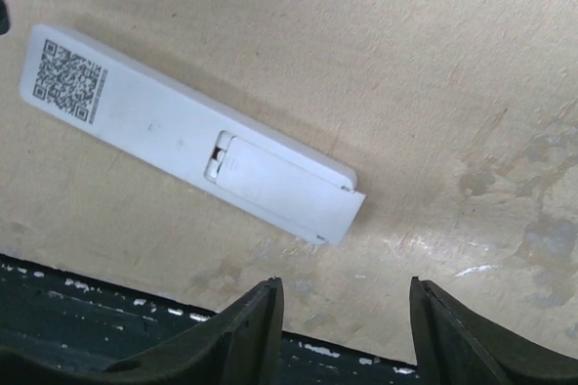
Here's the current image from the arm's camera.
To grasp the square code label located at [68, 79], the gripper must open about 3 centimeters.
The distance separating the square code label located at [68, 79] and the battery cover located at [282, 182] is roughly 10 centimeters.
